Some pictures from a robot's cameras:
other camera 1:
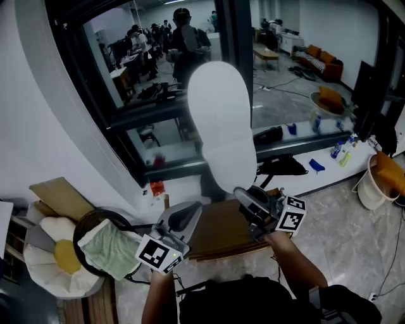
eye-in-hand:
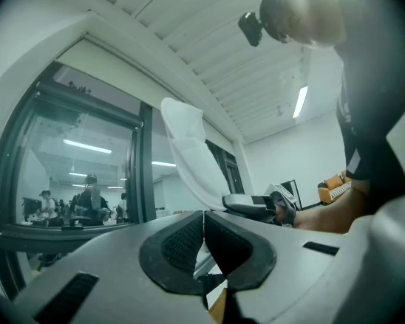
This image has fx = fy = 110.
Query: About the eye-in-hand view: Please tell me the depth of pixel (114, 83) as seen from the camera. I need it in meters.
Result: 0.62 metres.
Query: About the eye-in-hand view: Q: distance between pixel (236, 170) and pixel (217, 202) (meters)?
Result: 2.94 metres.
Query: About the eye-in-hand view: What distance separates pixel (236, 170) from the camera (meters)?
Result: 2.97 metres.
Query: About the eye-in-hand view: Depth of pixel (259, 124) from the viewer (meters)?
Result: 3.16 metres.
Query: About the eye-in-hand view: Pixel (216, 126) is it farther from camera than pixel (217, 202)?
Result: Yep.
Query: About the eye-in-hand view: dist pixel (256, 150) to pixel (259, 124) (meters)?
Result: 0.88 metres.
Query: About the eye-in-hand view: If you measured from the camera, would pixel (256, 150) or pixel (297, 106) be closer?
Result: Pixel (297, 106).
